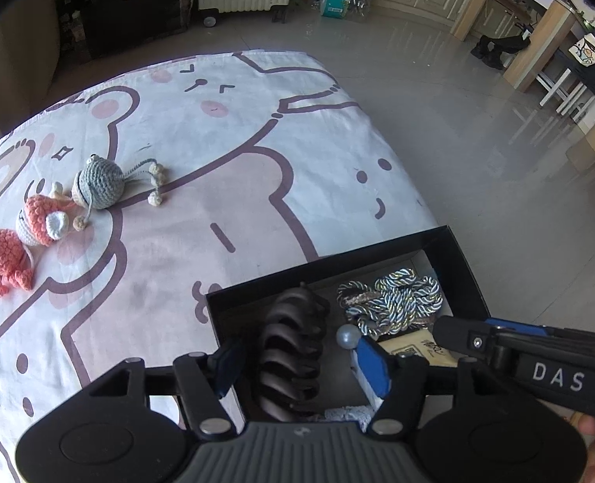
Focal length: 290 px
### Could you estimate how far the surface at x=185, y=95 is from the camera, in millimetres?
346 millimetres

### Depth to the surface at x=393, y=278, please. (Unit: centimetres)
21.5 centimetres

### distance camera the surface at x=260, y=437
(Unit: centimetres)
5.3 centimetres

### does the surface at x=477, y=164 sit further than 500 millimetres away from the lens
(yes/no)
yes

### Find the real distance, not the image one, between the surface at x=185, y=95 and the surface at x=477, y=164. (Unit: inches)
27.5 inches

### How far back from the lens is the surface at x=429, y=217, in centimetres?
31.4 centimetres

